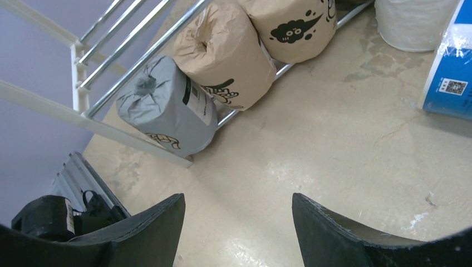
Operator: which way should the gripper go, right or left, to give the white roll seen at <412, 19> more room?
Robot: Left
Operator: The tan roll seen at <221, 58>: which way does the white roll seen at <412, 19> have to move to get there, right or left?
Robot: Left
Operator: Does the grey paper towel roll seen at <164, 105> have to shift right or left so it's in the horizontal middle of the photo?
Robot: Right
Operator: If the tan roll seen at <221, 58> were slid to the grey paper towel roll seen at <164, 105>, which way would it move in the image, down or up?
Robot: Down
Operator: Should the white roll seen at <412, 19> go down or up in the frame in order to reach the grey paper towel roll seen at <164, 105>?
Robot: Down
